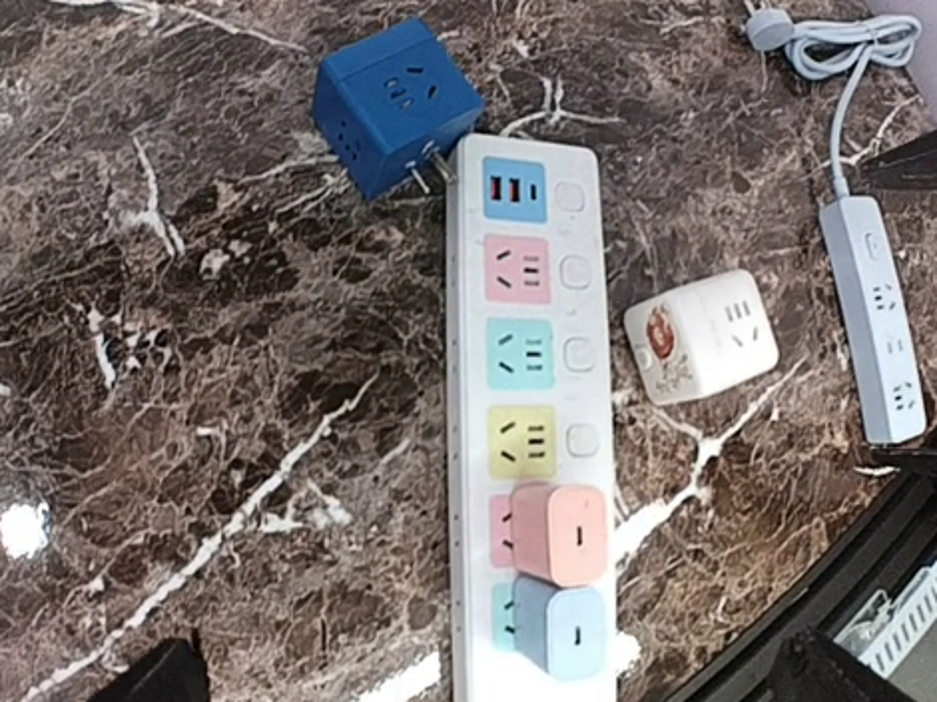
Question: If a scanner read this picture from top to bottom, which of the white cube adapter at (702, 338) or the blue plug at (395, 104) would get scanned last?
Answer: the white cube adapter

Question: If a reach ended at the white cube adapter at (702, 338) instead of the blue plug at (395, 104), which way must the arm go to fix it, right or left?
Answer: left

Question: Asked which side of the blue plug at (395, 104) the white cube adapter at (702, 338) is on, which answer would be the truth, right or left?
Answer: right

